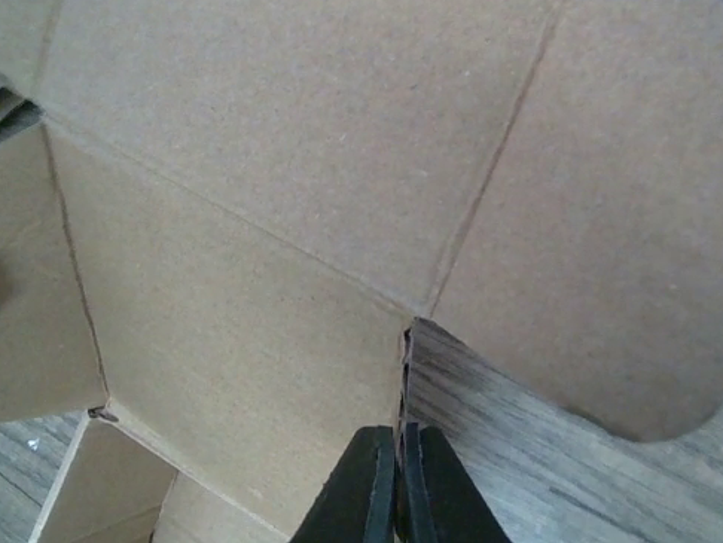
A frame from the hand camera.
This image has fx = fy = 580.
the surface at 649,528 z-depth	18.7 cm
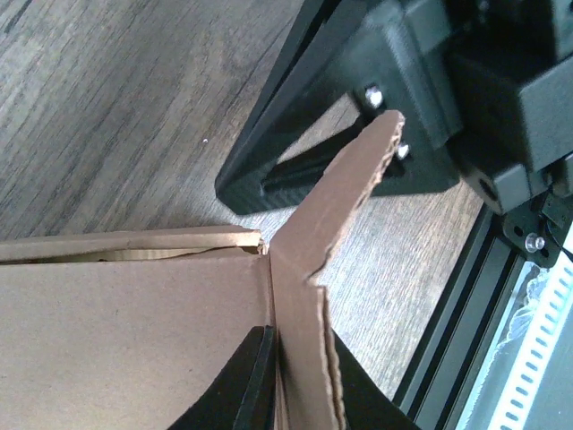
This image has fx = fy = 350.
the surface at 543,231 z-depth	28.0 cm
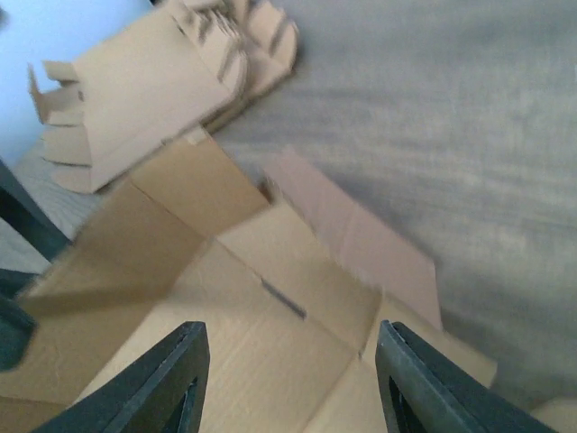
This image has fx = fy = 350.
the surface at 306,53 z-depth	37.4 cm
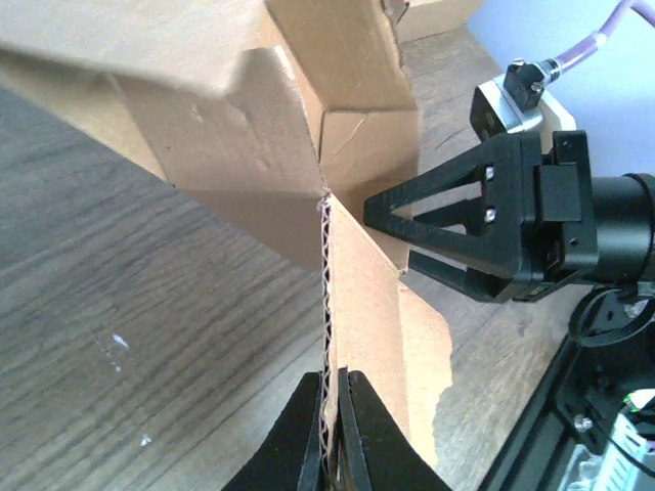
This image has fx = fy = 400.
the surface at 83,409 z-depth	23.5 cm
